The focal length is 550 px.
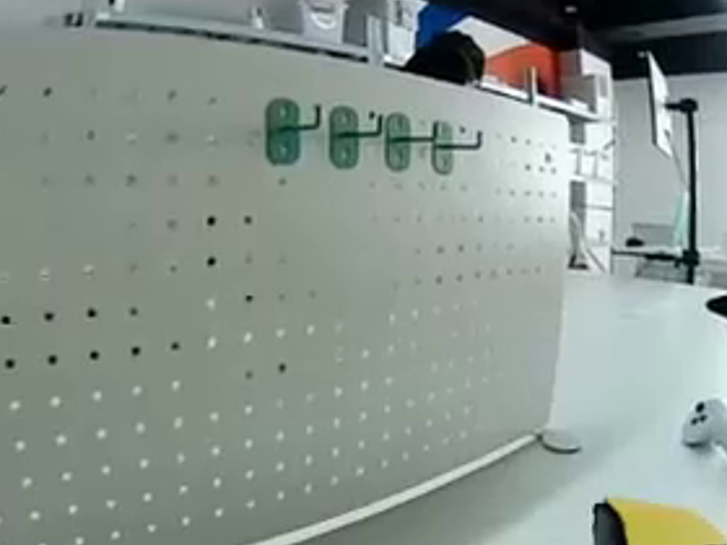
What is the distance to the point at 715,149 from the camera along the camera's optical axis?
4533 millimetres

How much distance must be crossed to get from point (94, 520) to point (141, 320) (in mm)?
140

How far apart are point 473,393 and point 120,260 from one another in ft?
1.172

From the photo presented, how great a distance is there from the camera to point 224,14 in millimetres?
2753

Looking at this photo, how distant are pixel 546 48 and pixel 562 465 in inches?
188.56

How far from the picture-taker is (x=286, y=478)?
0.394m

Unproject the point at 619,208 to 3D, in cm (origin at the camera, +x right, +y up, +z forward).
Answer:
(255.2, 60.8, 500.5)

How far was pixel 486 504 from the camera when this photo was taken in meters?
0.475

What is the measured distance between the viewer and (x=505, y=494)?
0.491 meters

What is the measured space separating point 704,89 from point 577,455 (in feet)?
18.244

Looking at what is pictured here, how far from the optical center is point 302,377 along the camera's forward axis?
39.0cm

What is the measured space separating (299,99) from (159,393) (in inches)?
8.49

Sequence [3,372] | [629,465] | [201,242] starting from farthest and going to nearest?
[629,465], [201,242], [3,372]

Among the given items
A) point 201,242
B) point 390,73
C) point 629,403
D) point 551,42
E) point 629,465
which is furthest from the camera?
point 551,42

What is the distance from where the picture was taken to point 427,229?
451mm

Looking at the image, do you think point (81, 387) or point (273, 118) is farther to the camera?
point (273, 118)

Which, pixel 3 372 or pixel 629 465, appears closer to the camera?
pixel 3 372

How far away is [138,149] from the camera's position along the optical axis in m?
0.296

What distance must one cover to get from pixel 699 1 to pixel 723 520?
4955 mm

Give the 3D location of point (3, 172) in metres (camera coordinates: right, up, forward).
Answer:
(-0.193, 0.055, 0.248)

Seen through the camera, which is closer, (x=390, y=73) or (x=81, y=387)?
(x=81, y=387)

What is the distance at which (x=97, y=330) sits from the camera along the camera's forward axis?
293mm

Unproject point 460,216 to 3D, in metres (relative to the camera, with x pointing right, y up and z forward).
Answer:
(0.086, 0.048, 0.477)
